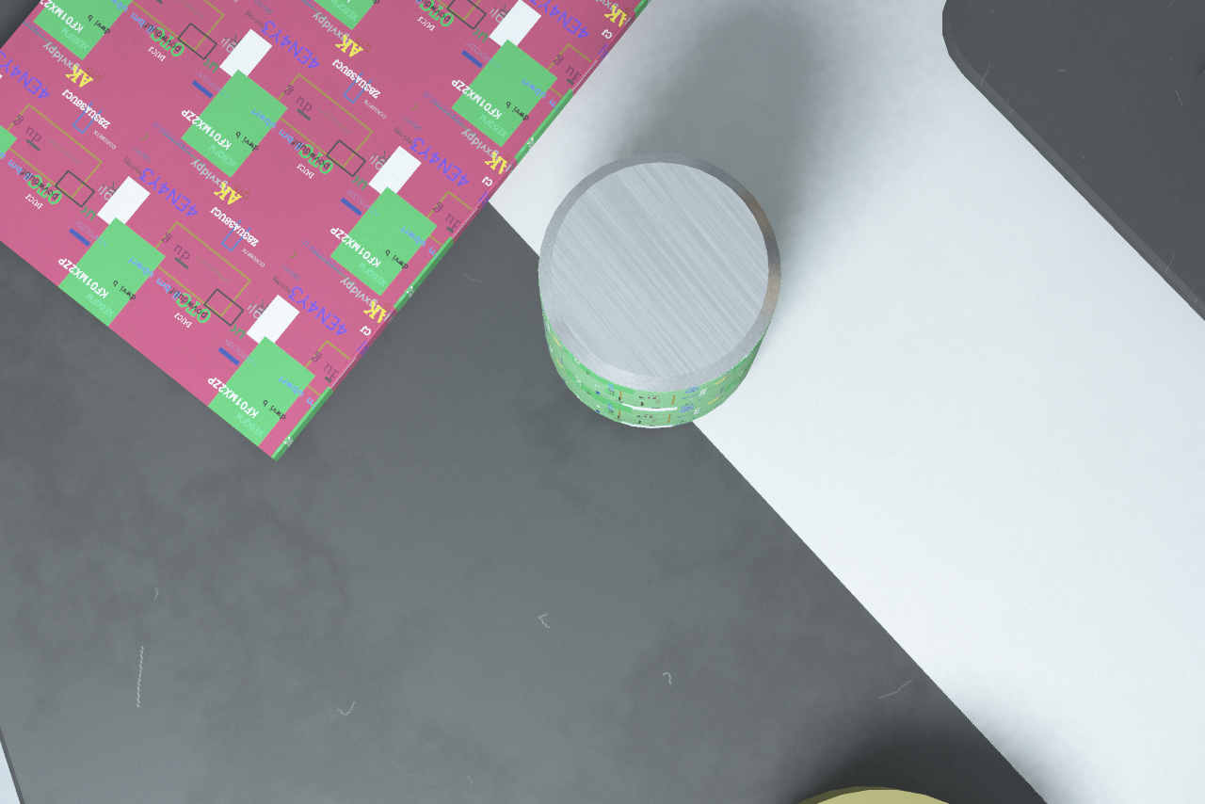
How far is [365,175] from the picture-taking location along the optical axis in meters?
0.929

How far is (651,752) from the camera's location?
91.9cm

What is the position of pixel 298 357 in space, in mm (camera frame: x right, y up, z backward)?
(-103, 15, -922)

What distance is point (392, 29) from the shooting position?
93.5cm

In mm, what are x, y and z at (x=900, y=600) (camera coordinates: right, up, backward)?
(101, -67, -923)

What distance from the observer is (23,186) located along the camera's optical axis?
928mm

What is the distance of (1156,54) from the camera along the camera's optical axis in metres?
0.935

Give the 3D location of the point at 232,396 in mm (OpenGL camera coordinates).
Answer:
(-125, 2, -920)

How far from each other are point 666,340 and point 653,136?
0.460ft

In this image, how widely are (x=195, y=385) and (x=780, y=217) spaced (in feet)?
0.684

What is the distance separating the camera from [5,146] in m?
0.930

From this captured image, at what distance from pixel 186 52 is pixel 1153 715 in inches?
15.72

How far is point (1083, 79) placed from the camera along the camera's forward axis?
36.78 inches

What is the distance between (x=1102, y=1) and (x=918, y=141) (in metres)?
0.079

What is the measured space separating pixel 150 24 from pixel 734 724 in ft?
1.024

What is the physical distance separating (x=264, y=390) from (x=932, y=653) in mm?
243

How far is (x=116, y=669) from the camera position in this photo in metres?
0.922

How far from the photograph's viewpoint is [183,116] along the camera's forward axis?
0.931 metres
